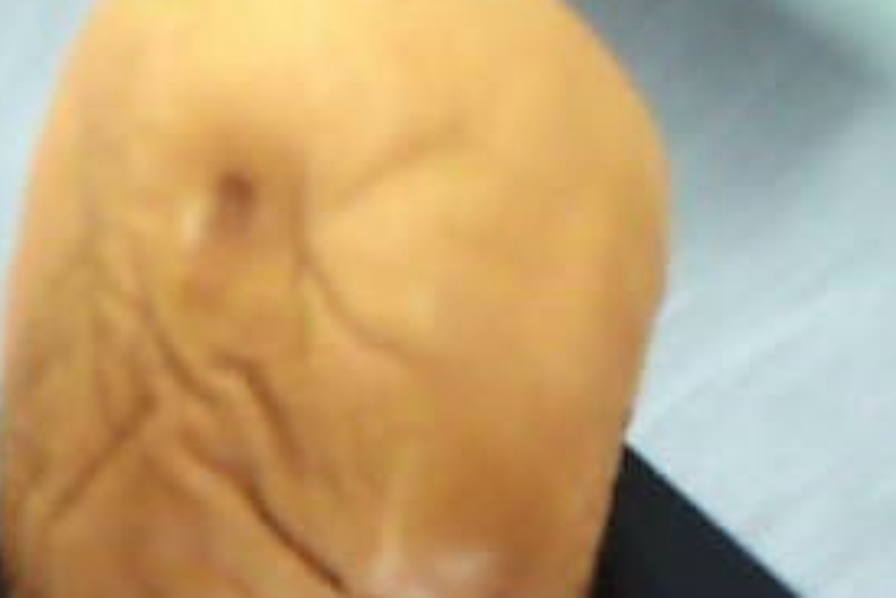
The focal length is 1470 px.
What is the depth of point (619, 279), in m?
0.09
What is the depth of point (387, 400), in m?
0.09
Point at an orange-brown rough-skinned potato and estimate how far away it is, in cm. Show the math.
Location: (341, 263)
Edge pixels: (2, 384), (620, 447)
Span in pixels = √((620 − 2)² + (447 − 384)²) = 621 px
Actual span ≈ 4.1 cm
Distance = focal length × actual span / span in pixels = 1470 × 4.1 / 621 = 9.7 cm
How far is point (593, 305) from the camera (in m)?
0.09
